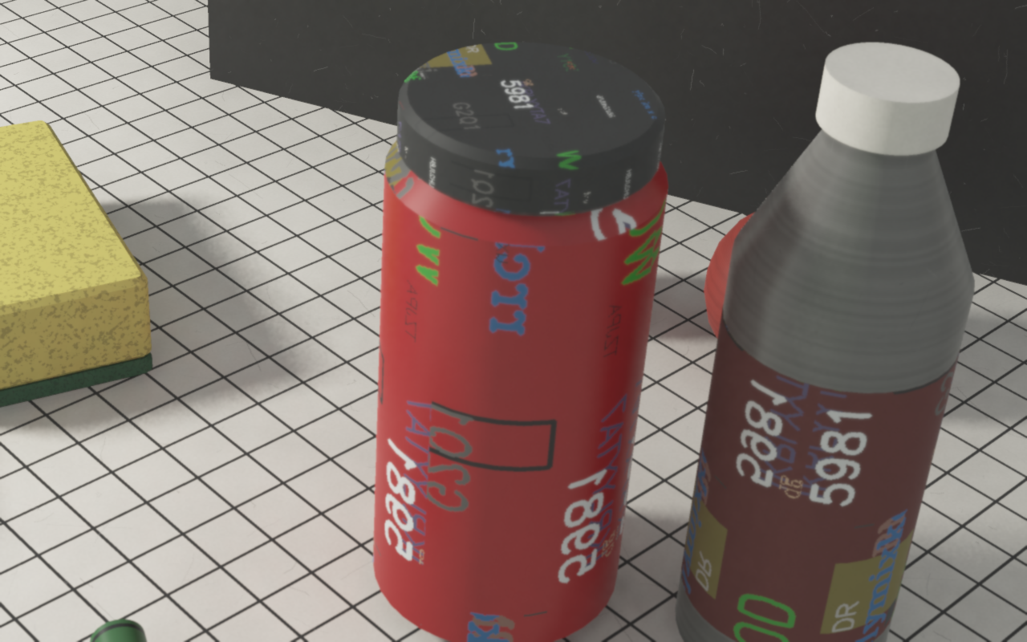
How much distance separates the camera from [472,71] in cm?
42.5

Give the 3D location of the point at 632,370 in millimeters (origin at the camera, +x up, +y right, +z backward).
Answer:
(-12, 29, -439)

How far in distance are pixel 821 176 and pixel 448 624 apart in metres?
0.155

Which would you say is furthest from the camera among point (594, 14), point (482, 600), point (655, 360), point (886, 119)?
point (594, 14)

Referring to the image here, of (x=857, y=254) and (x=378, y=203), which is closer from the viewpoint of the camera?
(x=857, y=254)

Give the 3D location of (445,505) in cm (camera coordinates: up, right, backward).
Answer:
(-4.6, -1.7, -44.6)

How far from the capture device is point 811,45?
2.078 ft

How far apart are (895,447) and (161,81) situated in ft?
1.352

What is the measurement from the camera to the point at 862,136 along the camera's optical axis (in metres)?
0.393

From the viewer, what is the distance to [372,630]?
0.481 metres

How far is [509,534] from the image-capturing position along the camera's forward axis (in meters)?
0.447

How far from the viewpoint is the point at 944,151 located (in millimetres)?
635

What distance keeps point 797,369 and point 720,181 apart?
26.9cm

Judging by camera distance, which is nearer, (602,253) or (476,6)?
(602,253)

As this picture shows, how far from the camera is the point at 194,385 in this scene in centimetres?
56.6

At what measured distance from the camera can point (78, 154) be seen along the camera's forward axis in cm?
68.3

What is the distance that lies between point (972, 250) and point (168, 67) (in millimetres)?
337
